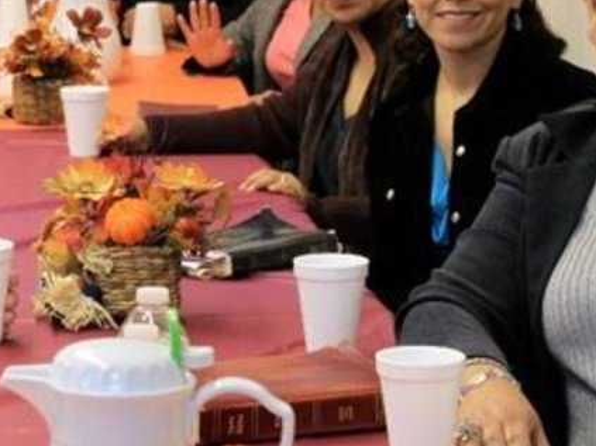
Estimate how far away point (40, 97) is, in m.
4.816
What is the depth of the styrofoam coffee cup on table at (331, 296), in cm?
269.1
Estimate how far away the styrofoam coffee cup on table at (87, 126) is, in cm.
429.7
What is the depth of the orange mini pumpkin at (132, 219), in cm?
285.4
